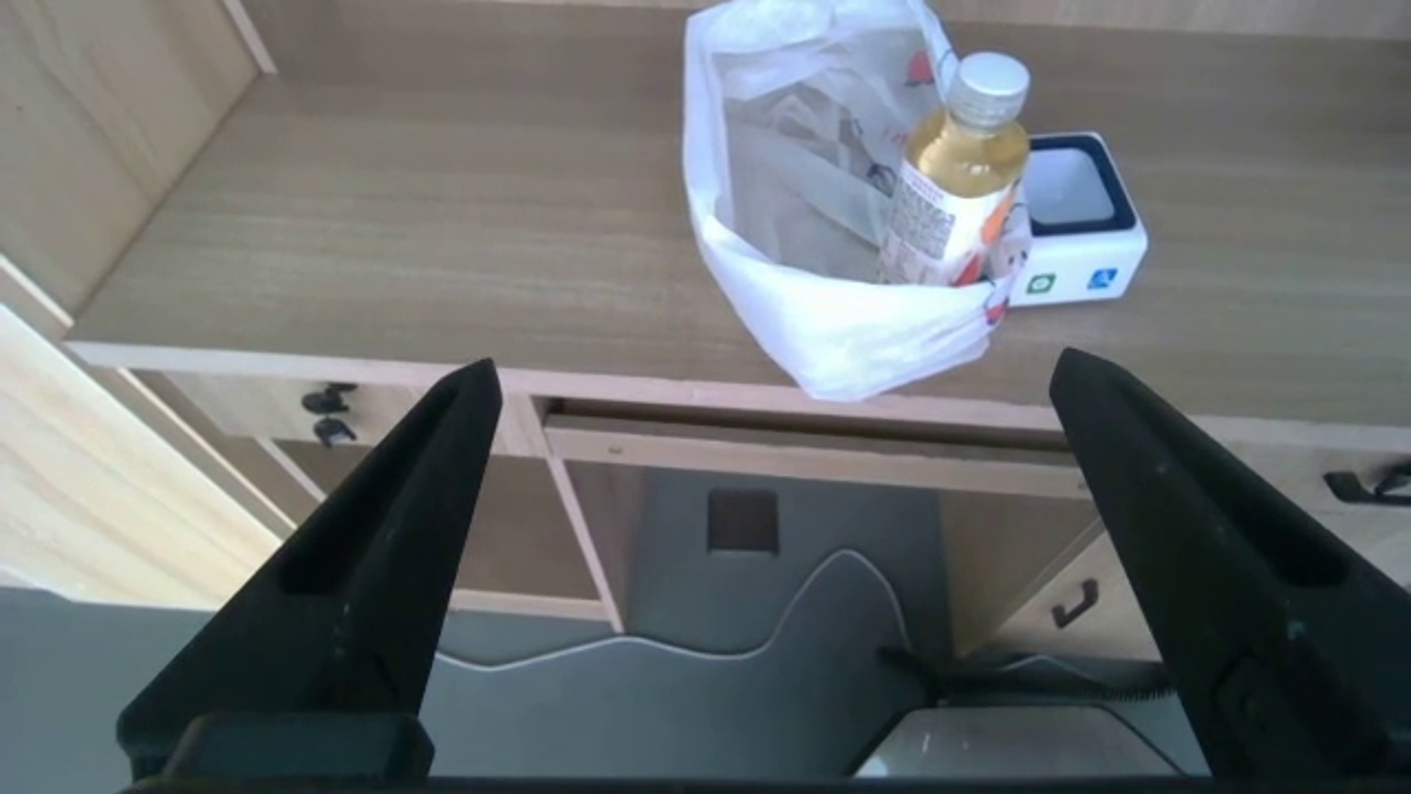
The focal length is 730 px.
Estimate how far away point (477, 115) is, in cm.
59.8
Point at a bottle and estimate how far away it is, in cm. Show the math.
Pixel: (966, 146)
Edges: (906, 156), (1016, 190)
Size in the image = sqrt((1016 - 906)^2 + (190 - 156)^2) = 115 px
Real size: about 6.0 cm
Distance from the camera = focal length * real size / size in the image = 730 * 6.0 / 115 = 38.1 cm
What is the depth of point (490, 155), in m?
0.568
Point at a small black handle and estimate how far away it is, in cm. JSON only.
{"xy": [1065, 616], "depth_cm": 75.1}
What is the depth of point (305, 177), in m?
0.552
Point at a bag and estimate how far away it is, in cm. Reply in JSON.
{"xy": [810, 69], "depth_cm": 55.5}
